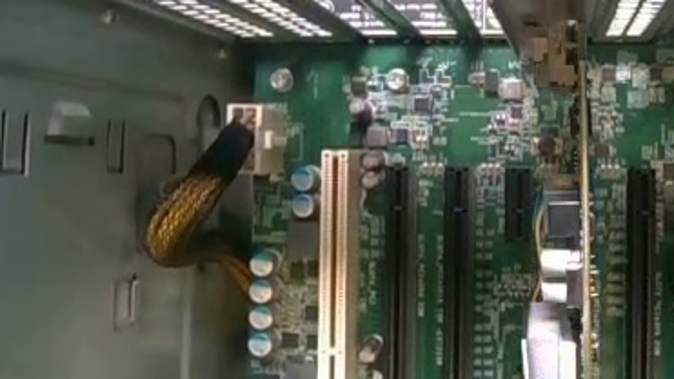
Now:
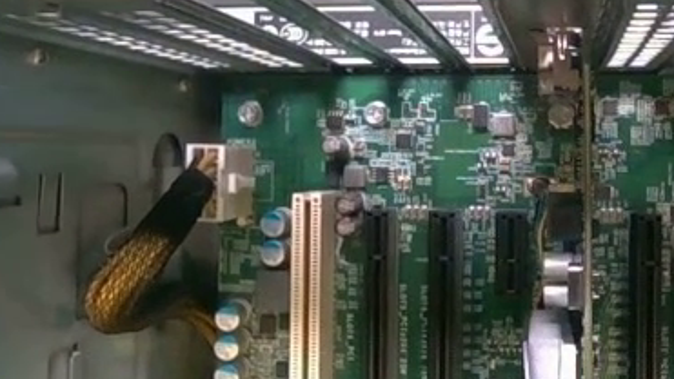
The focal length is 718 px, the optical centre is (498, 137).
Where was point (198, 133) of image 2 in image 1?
[236, 96]
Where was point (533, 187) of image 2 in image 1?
[539, 145]
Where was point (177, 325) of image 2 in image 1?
[215, 269]
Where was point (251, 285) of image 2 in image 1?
[282, 236]
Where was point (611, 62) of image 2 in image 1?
[609, 32]
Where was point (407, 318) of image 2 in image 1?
[425, 265]
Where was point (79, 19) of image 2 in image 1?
out of view
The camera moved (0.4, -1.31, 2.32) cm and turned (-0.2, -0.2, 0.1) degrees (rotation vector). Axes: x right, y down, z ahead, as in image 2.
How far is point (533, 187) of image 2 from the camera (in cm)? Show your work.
Match in image 1: (539, 145)
Lens distortion: small
With the camera's turn undone = (539, 145) rotated by (0.2, 0.2, -0.1) degrees = (542, 142)
Disparity in y = 142 - 187 = -45 px
Pixels from centre = 142 - 137 = 5 px
Depth = (focal length * move down - pixels from centre * move ahead) / disparity = (718 * (-1.31) - 5 * 2.32) / (-45) = (-940.58 - 11.6) / (-45) = -952.18 / (-45) = 21.2 cm
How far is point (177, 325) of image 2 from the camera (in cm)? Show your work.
Match in image 1: (215, 269)
Lens distortion: small
With the camera's turn undone = (215, 269) rotated by (0.2, 0.2, -0.1) degrees = (218, 267)
Disparity in y = 267 - 325 = -58 px
Pixels from centre = 267 - 137 = 130 px
Depth = (focal length * move down - pixels from centre * move ahead) / disparity = (718 * (-1.31) - 130 * 2.32) / (-58) = (-940.58 - 301.6) / (-58) = -1242.18 / (-58) = 21.4 cm
